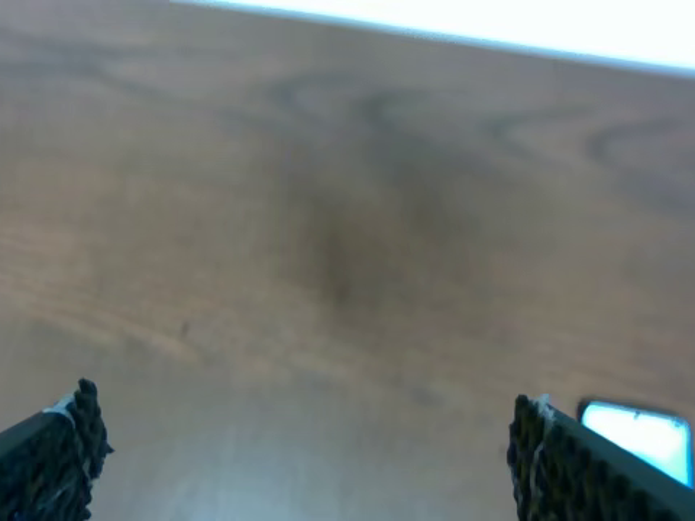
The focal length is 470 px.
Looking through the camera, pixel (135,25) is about 0.45 m away.
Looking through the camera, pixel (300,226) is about 0.39 m away.
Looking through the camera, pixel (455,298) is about 0.38 m away.
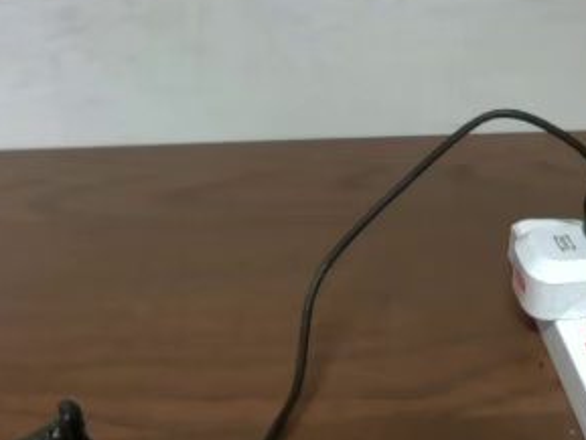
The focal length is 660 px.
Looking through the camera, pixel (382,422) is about 0.32 m away.
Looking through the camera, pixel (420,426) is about 0.31 m away.
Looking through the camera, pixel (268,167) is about 0.59 m away.
